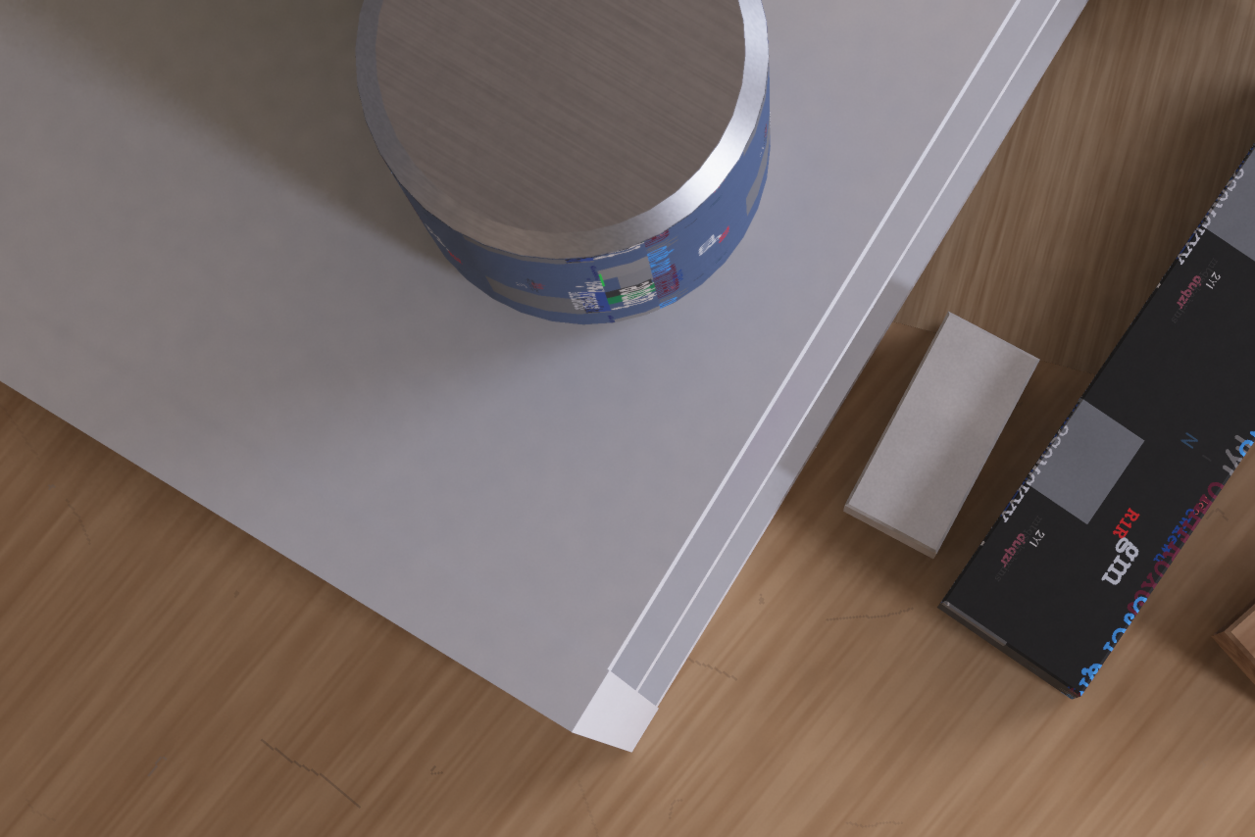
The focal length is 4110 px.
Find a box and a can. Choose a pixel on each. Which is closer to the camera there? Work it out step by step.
Box: pixel (940, 434), depth: about 114.6 cm
Can: pixel (574, 141), depth: about 73.0 cm
Compare the depths: 73.0 < 114.6
Closer to the camera: can
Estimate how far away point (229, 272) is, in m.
0.841
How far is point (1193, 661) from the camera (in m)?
1.163
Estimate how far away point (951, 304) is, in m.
1.175
